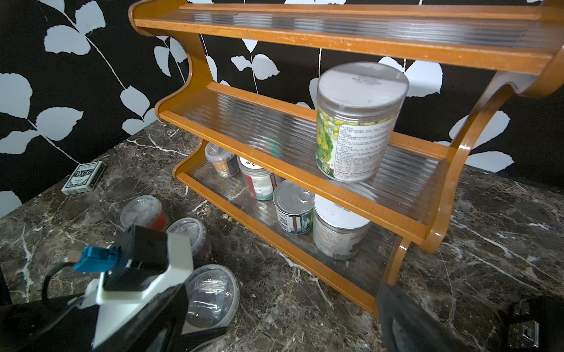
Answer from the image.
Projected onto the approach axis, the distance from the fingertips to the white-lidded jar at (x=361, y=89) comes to 14.1 centimeters.
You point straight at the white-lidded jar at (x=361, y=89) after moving 7.6 centimeters right and 7.6 centimeters up.
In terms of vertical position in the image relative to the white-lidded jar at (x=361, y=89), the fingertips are further down.
